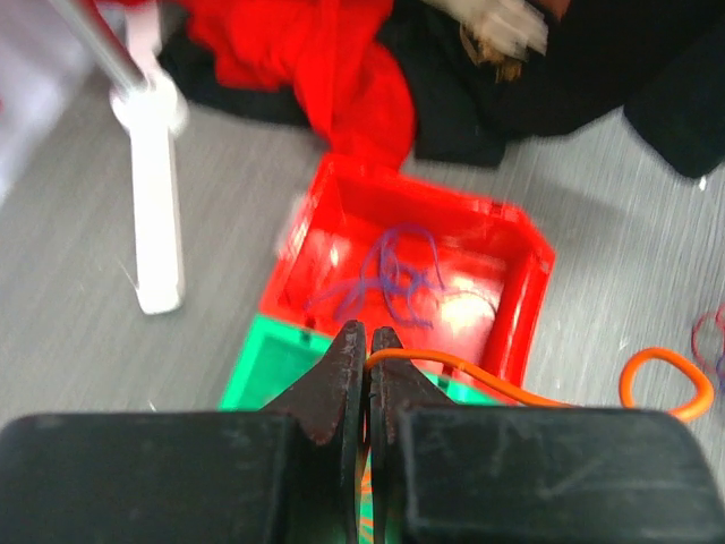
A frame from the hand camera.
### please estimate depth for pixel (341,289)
Somewhere near 0.387 m.

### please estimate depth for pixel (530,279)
Somewhere near 0.345 m.

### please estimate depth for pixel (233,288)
Somewhere near 0.397 m.

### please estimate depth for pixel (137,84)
Somewhere near 0.399 m.

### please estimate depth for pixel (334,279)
Somewhere near 0.390 m.

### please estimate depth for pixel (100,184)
Somewhere near 0.430 m.

